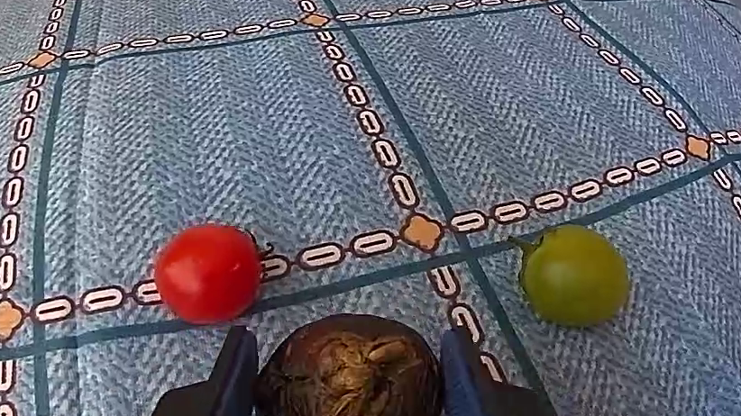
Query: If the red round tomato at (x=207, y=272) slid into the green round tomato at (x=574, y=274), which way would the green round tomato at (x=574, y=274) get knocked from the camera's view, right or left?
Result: Right.
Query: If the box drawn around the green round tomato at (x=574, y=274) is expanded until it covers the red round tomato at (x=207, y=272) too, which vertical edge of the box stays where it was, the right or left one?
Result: Right.
